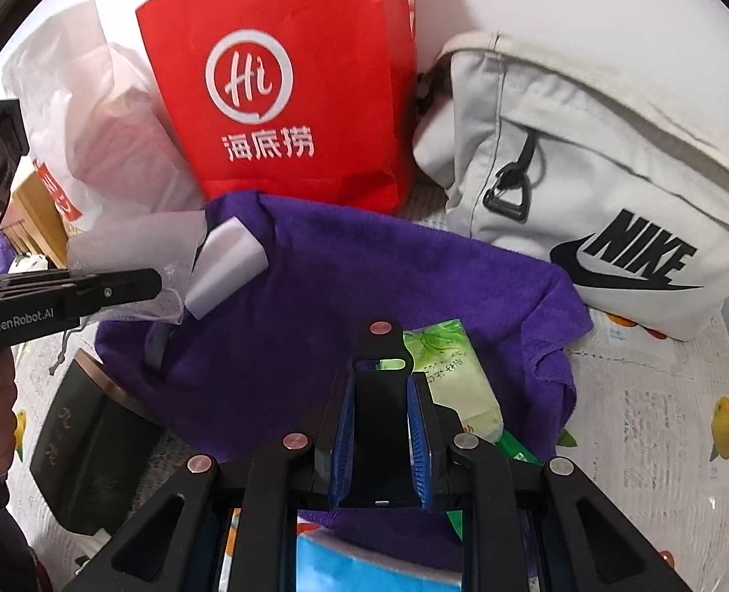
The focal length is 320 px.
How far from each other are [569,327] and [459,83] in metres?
0.177

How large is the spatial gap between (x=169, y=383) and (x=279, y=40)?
26.9 cm

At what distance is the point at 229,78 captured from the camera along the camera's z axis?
19.5 centimetres

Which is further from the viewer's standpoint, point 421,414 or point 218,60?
point 218,60

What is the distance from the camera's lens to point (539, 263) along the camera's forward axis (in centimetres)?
20.4

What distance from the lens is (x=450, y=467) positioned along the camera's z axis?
0.068 metres

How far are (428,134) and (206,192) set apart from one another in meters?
0.250

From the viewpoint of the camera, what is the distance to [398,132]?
227 millimetres

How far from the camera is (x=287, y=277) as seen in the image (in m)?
0.259

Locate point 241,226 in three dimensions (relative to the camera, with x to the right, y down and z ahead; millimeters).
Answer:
(-106, -60, 251)

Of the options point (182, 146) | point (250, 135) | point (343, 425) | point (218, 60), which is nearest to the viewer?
point (343, 425)

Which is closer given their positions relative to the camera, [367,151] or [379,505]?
[379,505]

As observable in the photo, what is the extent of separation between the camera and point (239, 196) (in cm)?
28.9

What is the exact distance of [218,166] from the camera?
0.278 metres

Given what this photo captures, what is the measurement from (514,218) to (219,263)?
0.224 m

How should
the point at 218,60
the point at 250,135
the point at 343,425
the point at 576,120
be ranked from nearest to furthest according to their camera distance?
the point at 343,425 → the point at 576,120 → the point at 218,60 → the point at 250,135

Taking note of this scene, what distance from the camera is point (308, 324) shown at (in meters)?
0.229

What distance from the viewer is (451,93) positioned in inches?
8.08

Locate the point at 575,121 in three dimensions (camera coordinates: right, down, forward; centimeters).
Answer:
(12.7, -10.8, 13.8)

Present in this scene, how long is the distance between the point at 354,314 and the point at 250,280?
0.098m

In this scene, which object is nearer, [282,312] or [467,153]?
[467,153]

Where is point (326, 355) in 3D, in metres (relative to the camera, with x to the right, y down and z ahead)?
(-0.026, 0.040, 0.212)

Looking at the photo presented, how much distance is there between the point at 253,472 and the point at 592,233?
219mm
